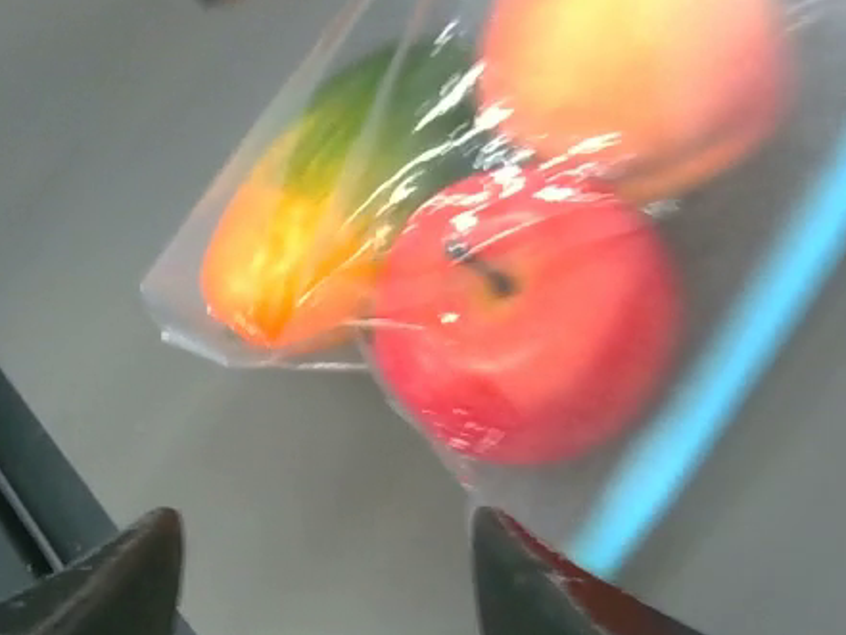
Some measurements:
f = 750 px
Depth-wise, along the approach, the red apple at pixel <530, 309> lies in front of the fingers by 0.059 m.
Relative to my fingers, the red apple at pixel <530, 309> is on my right.
